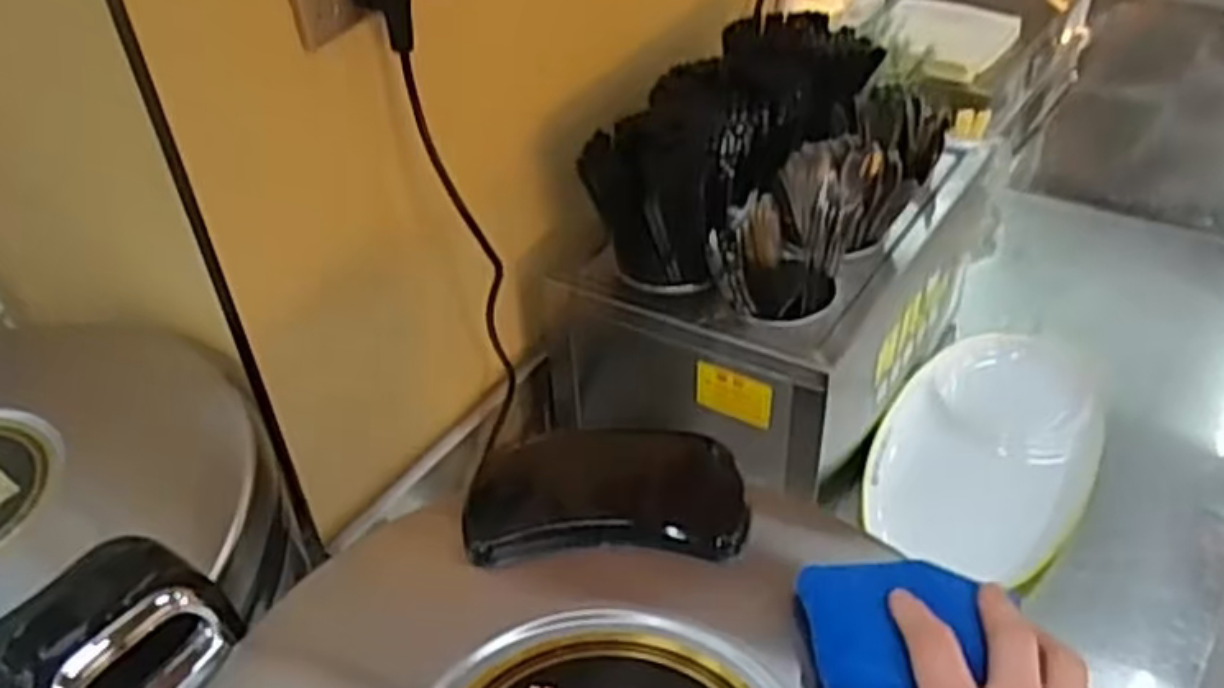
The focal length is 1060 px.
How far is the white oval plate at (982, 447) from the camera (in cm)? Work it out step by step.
Opposite edges: (1031, 334), (950, 570)
Real span ≈ 24.5 cm
Apparent span = √((1031 - 950)² + (570 - 334)²) = 250 px
Depth = focal length × real span / apparent span = 1060 × 24.5 / 250 = 103.9 cm
